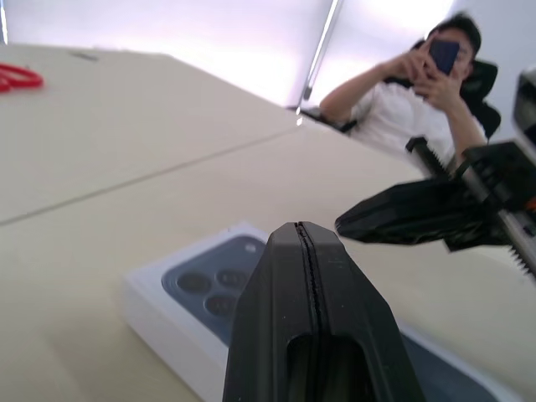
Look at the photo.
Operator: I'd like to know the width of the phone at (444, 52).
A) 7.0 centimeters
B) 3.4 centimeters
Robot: A) 7.0 centimeters
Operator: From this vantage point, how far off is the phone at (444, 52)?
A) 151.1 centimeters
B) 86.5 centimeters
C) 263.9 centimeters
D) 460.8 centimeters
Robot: B) 86.5 centimeters
